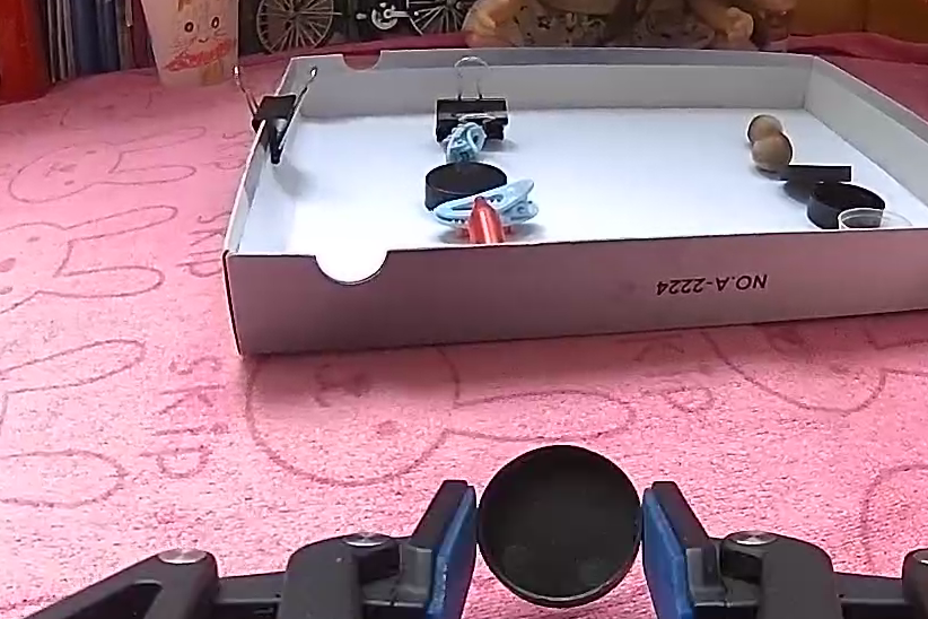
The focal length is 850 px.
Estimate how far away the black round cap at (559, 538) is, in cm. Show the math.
Physical span ≈ 3.3 cm
Opposite edges: (559, 445), (559, 608)
Apparent span = 608 - 445 = 163 px
Depth = focal length * physical span / apparent span = 850 * 3.3 / 163 = 17.2 cm
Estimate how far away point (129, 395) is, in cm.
22.6
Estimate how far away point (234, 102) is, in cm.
46.5
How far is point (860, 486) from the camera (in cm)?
21.3
